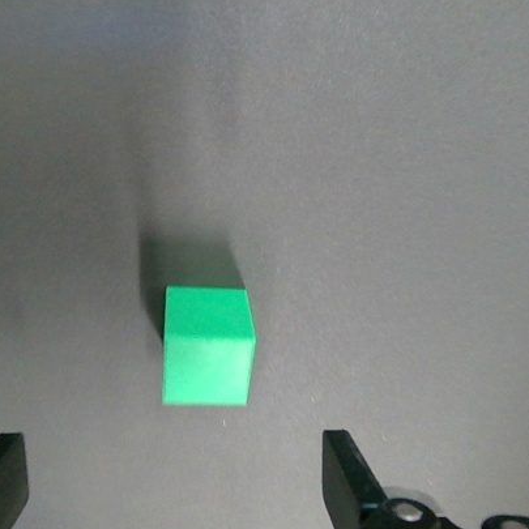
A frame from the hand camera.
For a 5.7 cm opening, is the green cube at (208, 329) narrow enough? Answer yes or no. yes
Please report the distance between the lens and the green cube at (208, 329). 19.2 cm
